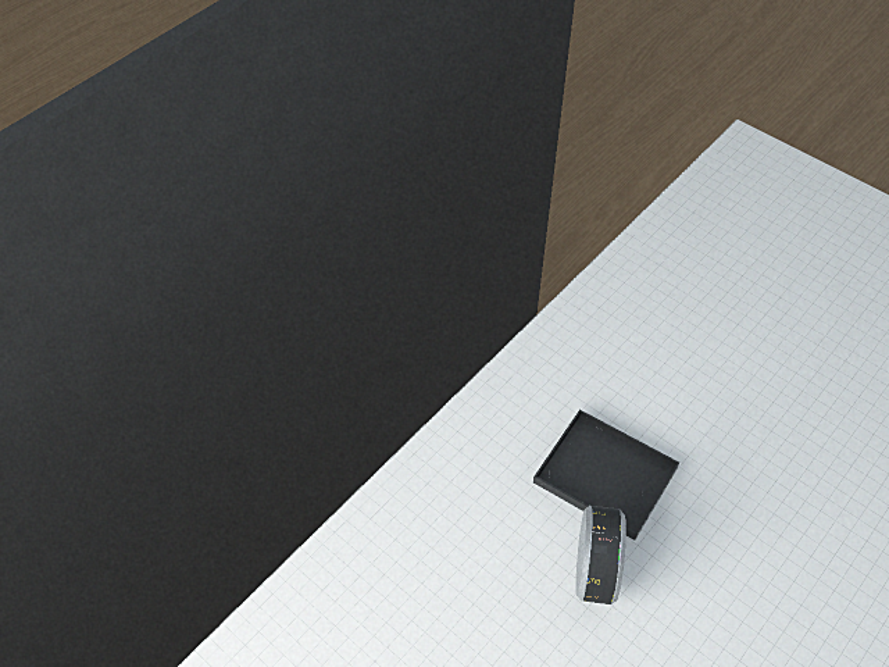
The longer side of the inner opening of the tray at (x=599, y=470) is 109 millimeters.
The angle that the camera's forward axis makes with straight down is 37 degrees.
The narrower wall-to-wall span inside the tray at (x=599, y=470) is 90 millimeters.
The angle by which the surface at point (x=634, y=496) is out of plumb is 90 degrees.
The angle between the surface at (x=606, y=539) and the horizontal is 7 degrees.
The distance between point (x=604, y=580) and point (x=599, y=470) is 158 millimeters.
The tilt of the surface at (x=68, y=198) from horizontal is 90 degrees.
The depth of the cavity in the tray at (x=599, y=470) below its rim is 11 millimeters.
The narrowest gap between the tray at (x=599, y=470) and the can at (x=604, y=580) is 14 millimeters.
